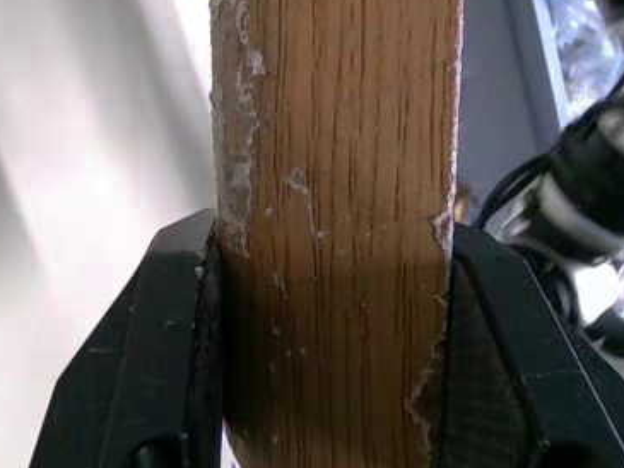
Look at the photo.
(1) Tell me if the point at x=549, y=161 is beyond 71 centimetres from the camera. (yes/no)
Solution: No.
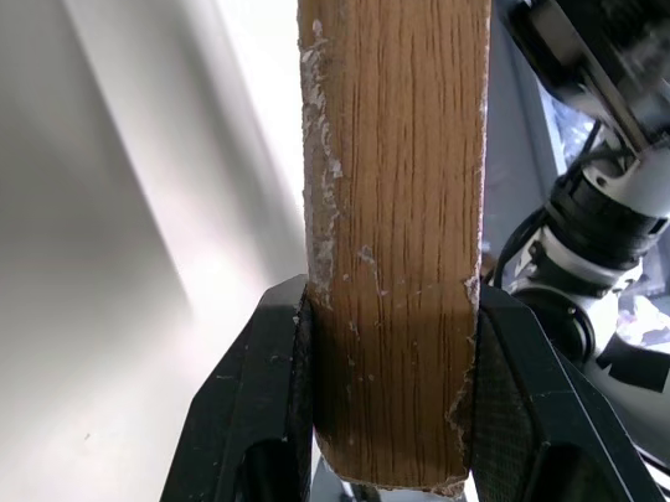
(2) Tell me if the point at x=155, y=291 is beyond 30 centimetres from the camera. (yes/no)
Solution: No.
